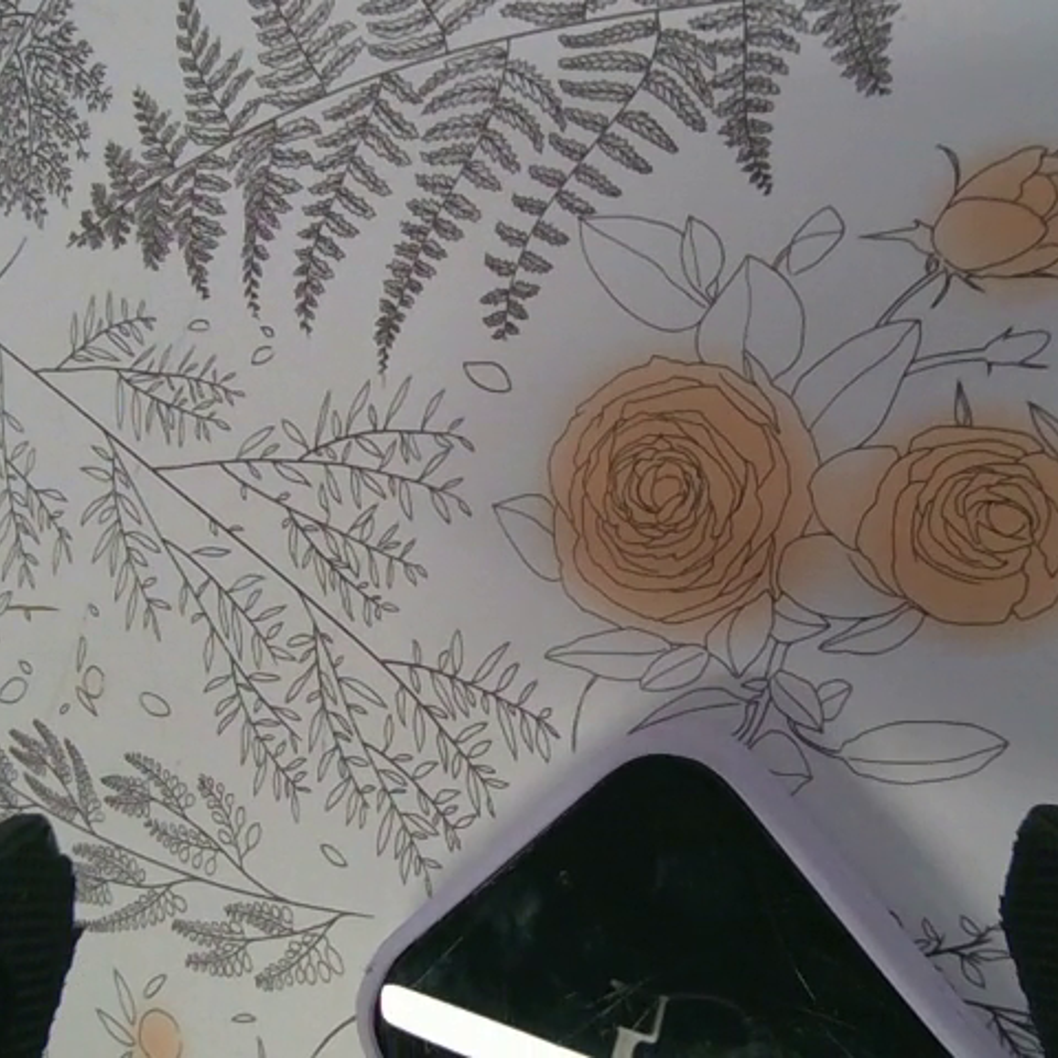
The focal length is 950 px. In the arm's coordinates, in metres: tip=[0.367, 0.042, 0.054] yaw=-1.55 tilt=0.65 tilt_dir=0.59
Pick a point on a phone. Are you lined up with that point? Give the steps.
Phone: pixel (664, 931)
Spot straight below the gripper: (646, 814)
Gap right in the picture ≈ 0.002 m
Gap up in the picture ≈ -0.015 m
Picture right, in the arm's axes = (cos(yaw), sin(yaw)) = (cos(-1.55), sin(-1.55)) = (0.021, -1.000)
Picture up, in the arm's axes = (-sin(yaw), cos(yaw)) = (1.000, 0.021)
Move = gap right × picture right + gap up × picture up = 0.002 × (0.021, -1.000) + (-0.015) × (1.000, 0.021) = (-0.015, -0.002) m
New position = tip + move = (0.367, 0.042) + (-0.015, -0.002) = (0.352, 0.040) m
Length of the move = √((-0.015)² + (-0.002)²) = 0.015 m
Lined up (within 0.02 m)? 0.015 < 0.02, so yes
